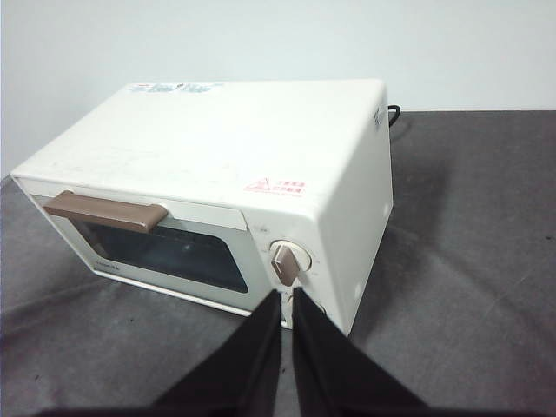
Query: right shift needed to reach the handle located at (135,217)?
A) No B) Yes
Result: A)
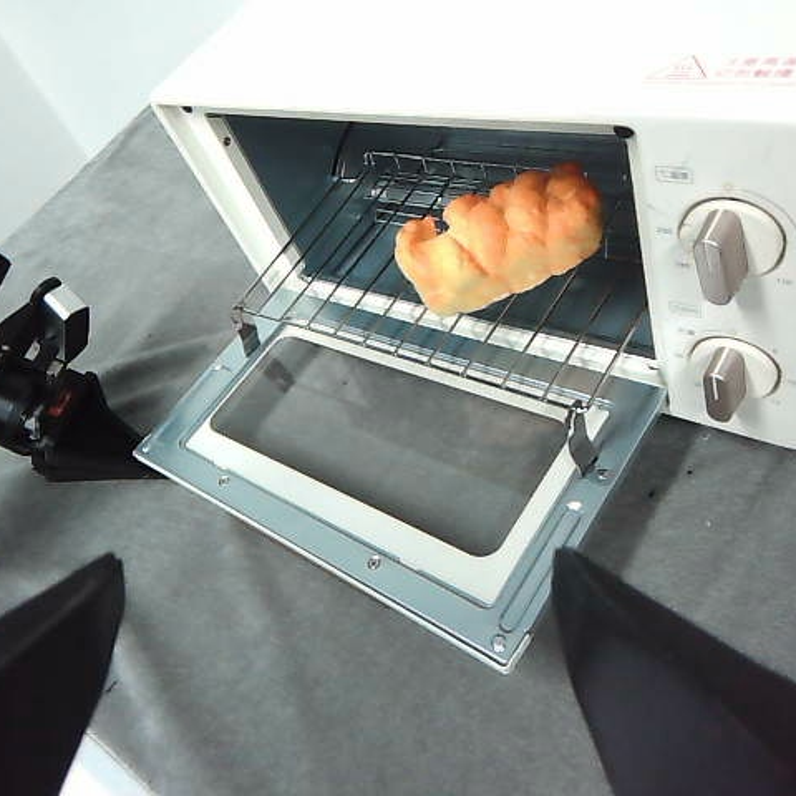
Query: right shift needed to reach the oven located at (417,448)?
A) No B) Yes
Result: B)
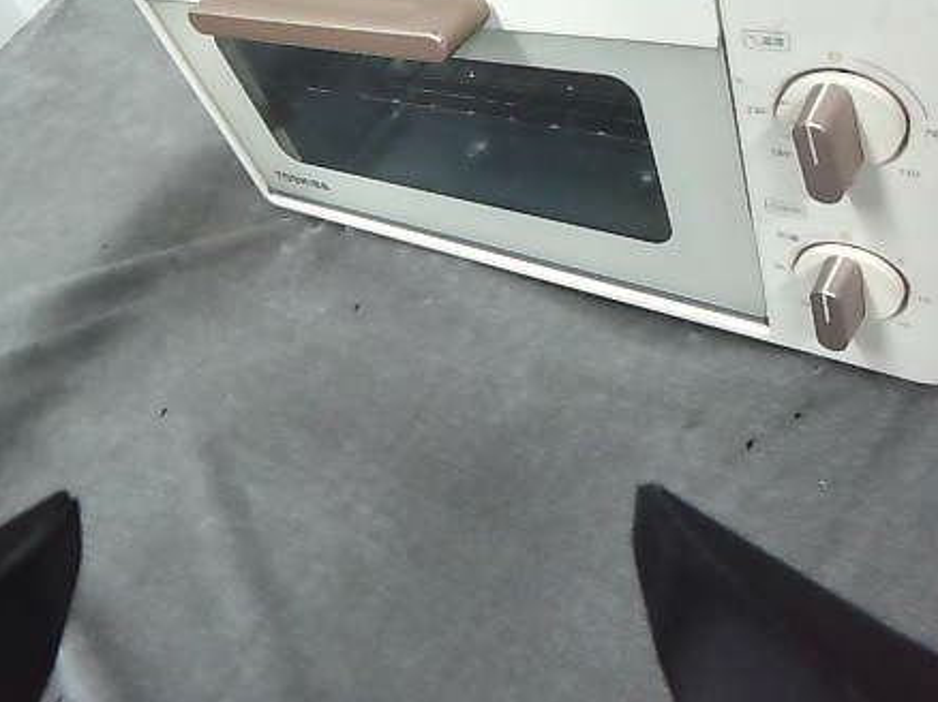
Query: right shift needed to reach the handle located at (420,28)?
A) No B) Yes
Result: B)
